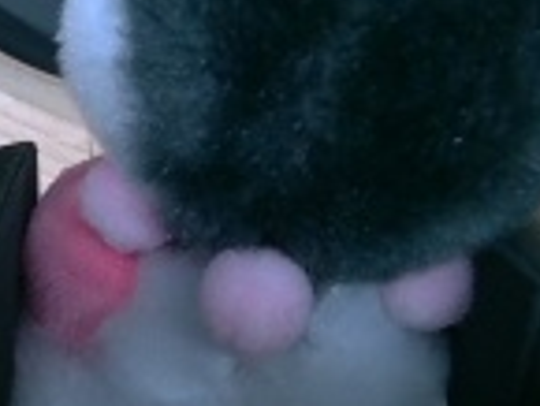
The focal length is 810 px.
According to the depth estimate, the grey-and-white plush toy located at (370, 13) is 67 millimetres from the camera.
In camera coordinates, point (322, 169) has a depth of 74 millimetres.
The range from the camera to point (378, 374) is 88 millimetres.
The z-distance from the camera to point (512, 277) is 83 millimetres.
